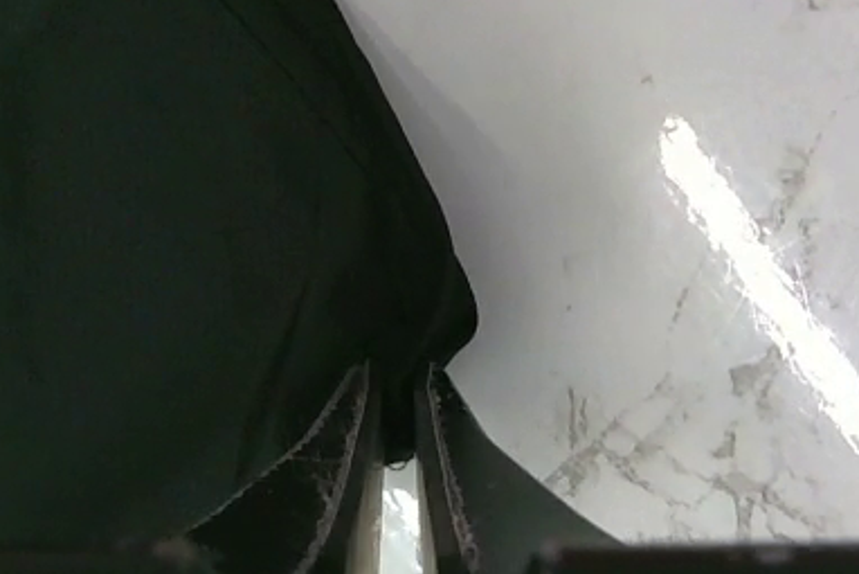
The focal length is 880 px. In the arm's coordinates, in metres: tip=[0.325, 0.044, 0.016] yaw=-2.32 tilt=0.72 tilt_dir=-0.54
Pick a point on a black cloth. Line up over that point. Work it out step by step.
Black cloth: pixel (32, 129)
Spot straight below the gripper: (398, 388)
Gap right in the image ≈ -0.066 m
Gap up in the image ≈ 0.043 m
Image right, in the arm's axes = (cos(yaw), sin(yaw)) = (cos(-2.32), sin(-2.32)) = (-0.681, -0.732)
Image up, in the arm's axes = (-sin(yaw), cos(yaw)) = (0.732, -0.681)
Move = gap right × image right + gap up × image up = -0.066 × (-0.681, -0.732) + 0.043 × (0.732, -0.681) = (0.076, 0.019) m
Target = tip + move = (0.325, 0.044) + (0.076, 0.019) = (0.401, 0.063) m
Length of the move = √(0.076² + 0.019²) = 0.078 m
Lined up already (within 0.02 m)? 0.078 ≥ 0.02, so no
